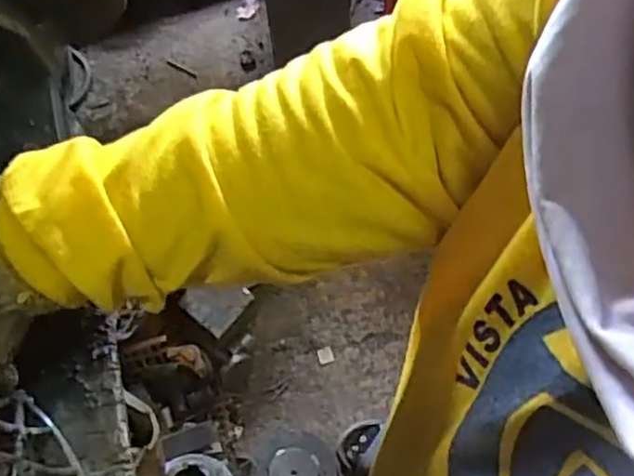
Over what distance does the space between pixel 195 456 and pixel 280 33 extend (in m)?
0.826

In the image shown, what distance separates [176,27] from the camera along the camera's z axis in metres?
1.531

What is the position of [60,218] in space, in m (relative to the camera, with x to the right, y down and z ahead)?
(-0.105, -0.008, 0.293)

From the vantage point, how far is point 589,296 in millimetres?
185

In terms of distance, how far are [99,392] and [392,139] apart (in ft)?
0.780

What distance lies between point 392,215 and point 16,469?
22.7 centimetres

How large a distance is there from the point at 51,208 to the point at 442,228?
6.91 inches

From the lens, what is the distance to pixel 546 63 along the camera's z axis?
0.648ft

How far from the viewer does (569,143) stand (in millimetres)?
200

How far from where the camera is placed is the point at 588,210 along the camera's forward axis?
200mm

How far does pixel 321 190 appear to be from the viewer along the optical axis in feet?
1.033

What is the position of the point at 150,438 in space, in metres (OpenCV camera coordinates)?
(-0.244, 0.295, 1.053)

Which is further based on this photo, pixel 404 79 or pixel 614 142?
pixel 404 79

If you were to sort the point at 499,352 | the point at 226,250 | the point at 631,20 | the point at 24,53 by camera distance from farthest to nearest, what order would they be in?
the point at 24,53
the point at 226,250
the point at 499,352
the point at 631,20

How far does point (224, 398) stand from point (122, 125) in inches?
24.32

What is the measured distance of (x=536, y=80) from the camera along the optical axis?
19.8 centimetres

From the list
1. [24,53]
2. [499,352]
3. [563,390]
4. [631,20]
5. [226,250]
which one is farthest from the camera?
[24,53]

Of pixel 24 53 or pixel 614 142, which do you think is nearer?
pixel 614 142

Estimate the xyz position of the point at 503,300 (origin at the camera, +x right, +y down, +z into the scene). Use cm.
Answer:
(7.4, 2.5, 28.1)

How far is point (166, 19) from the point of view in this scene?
1530mm

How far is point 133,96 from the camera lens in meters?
1.489

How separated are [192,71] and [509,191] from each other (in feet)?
4.155
